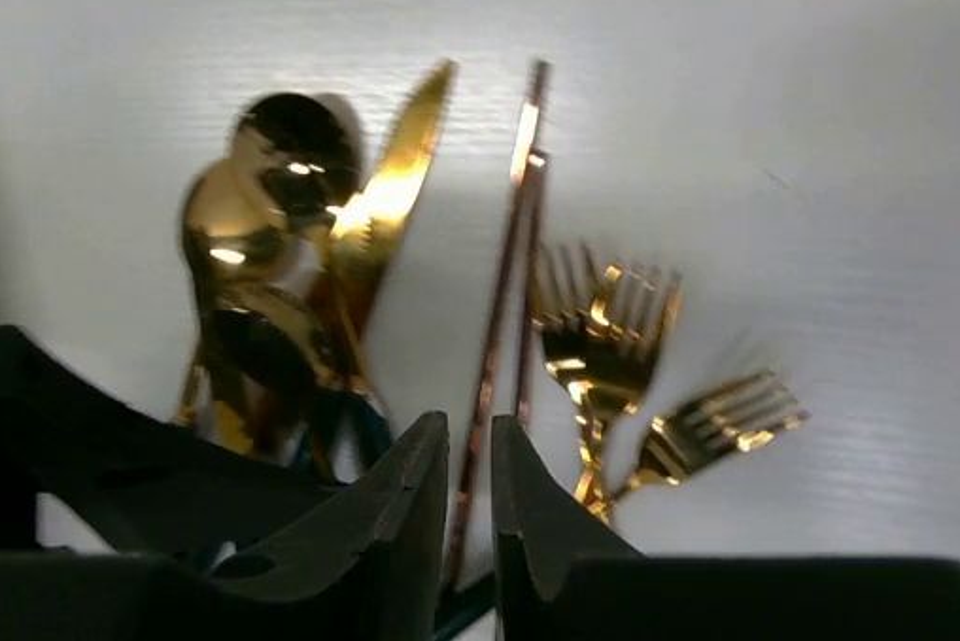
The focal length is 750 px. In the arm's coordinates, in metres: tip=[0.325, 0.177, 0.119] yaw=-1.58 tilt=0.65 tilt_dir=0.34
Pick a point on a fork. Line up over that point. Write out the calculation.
Fork: pixel (737, 416)
Where the gripper would land: (556, 317)
Error right in the image ≈ 0.059 m
Error up in the image ≈ -0.030 m
Image right, in the arm's axes = (cos(yaw), sin(yaw)) = (cos(-1.58), sin(-1.58)) = (-0.009, -1.000)
Image up, in the arm's axes = (-sin(yaw), cos(yaw)) = (1.000, -0.009)
Move = error right * image right + error up * image up = 0.059 * (-0.009, -1.000) + (-0.030) * (1.000, -0.009) = (-0.031, -0.059) m
Target = tip + move = (0.325, 0.177) + (-0.031, -0.059) = (0.294, 0.118) m
Length of the move = sqrt((-0.031)^2 + (-0.059)^2) = 0.067 m
Lined up before the move (within 0.02 m)? 0.067 >= 0.02, so no
